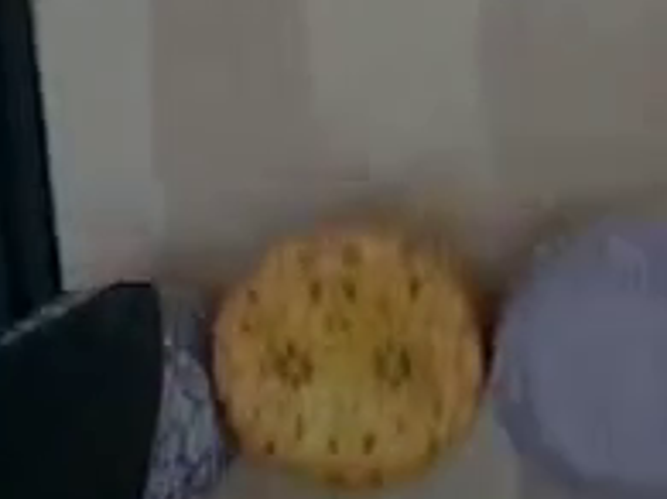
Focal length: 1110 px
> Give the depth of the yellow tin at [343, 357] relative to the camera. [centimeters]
Maybe 24.9 cm.
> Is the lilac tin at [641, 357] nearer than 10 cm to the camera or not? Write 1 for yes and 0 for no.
0
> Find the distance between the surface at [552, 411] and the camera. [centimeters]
The surface at [552, 411] sits about 23.6 cm away.
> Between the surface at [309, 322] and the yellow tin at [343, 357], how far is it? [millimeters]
It's about 11 mm.
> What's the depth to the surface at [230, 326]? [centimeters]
Maybe 25.4 cm.
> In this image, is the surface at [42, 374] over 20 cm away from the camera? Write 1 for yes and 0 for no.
0
